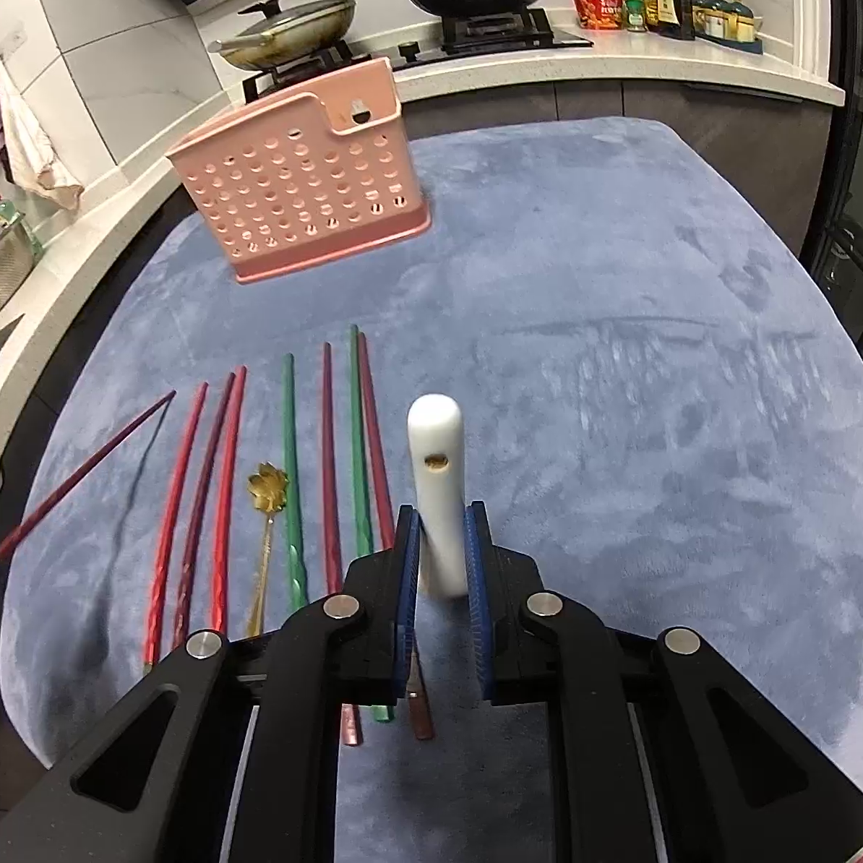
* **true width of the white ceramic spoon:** 1.3 centimeters
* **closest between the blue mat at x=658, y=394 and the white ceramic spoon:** The white ceramic spoon
